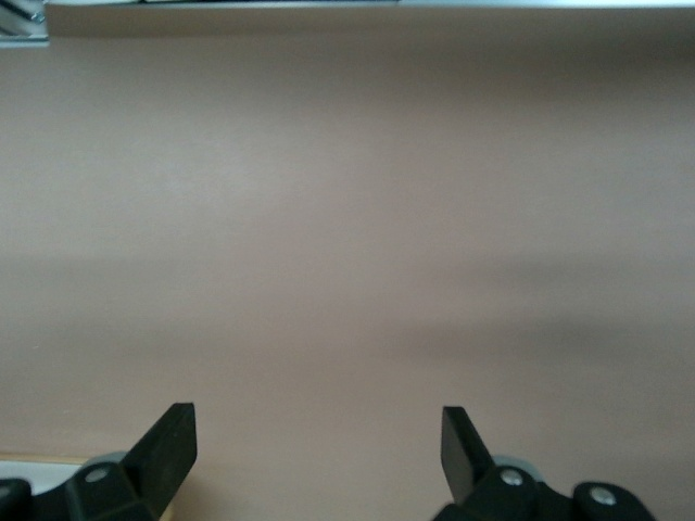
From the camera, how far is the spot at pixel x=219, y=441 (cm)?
about 52.8 centimetres
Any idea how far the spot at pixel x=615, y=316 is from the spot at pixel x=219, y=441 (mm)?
about 498 millimetres
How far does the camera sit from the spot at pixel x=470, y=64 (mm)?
about 453 millimetres
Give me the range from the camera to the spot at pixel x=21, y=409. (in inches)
about 21.4 inches
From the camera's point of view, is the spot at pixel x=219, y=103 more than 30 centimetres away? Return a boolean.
true
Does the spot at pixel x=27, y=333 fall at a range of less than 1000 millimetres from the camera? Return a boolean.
true
